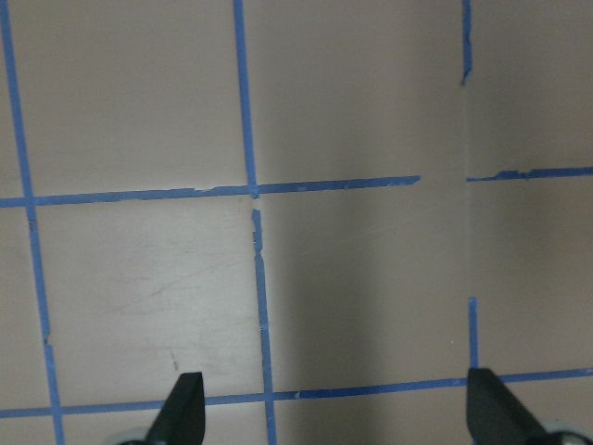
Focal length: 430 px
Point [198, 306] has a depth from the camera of 481 mm.
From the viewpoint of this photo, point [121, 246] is 470 mm away.
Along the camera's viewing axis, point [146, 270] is 474 mm out.
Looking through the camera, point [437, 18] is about 464 mm away.
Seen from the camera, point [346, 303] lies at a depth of 488 mm.
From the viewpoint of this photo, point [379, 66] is 465 mm away.
